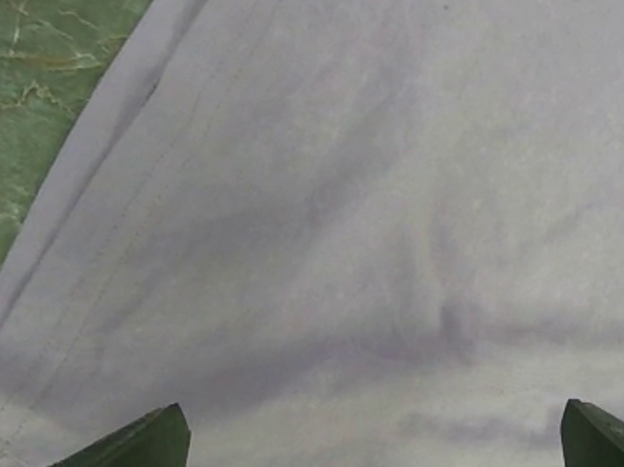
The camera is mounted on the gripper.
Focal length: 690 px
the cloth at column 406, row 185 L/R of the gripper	right
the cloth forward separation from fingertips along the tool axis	126 millimetres
